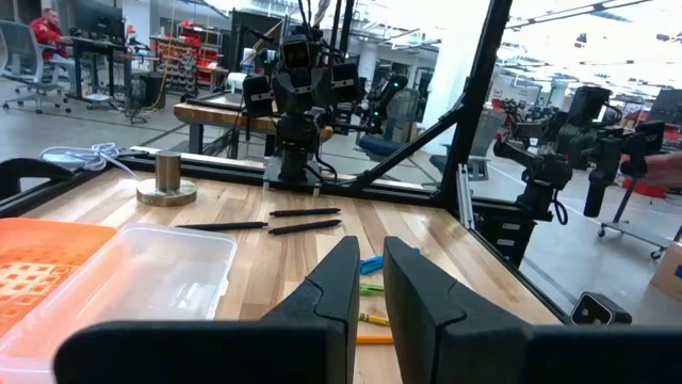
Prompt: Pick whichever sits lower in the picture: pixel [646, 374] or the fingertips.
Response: pixel [646, 374]

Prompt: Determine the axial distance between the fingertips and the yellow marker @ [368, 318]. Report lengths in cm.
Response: 21.9

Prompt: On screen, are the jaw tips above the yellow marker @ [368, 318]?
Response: yes

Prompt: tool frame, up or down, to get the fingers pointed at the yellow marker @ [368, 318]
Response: down

